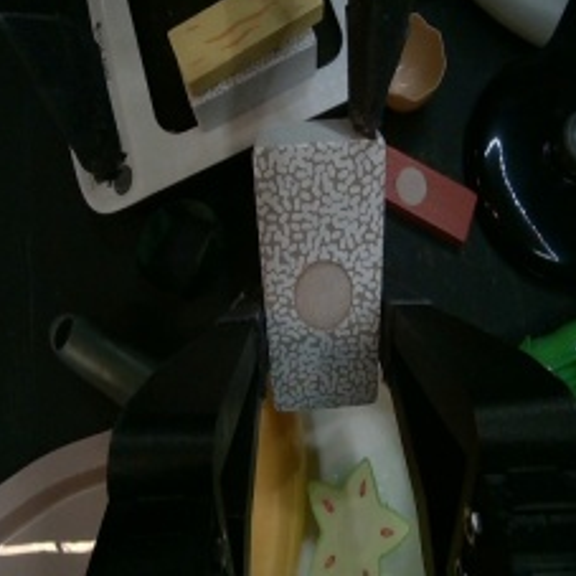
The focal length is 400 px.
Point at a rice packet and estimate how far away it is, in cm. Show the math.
Pixel: (318, 265)
Opposite edges: (262, 266), (381, 266)
Apparent size = 381 - 262 = 119 px
True size ≈ 3.6 cm
Depth = focal length * true size / apparent size = 400 * 3.6 / 119 = 12.1 cm
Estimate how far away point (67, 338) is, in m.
0.200
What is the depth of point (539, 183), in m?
0.228
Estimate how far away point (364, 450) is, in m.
0.212
